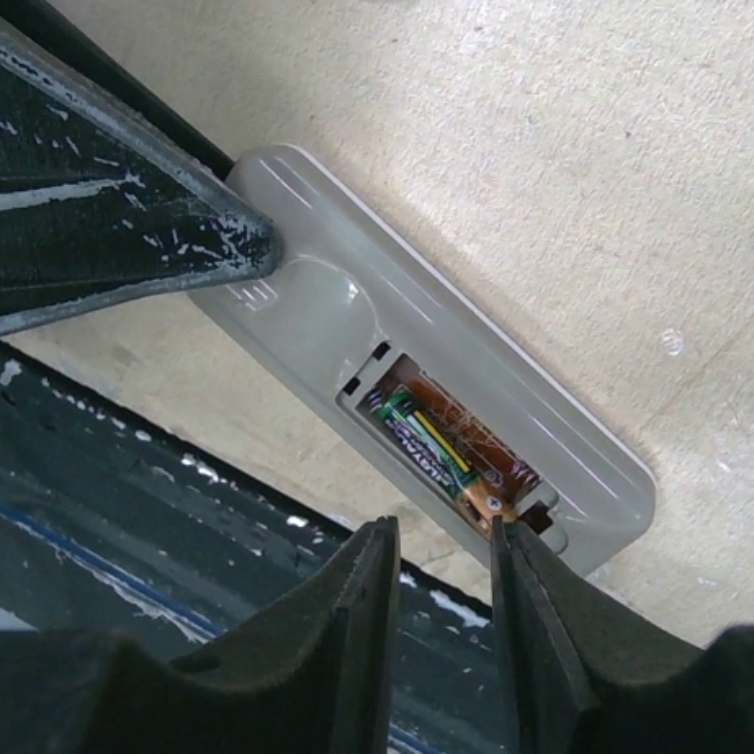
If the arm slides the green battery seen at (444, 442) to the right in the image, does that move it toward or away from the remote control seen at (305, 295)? away from
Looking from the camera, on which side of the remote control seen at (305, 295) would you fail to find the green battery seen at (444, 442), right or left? left
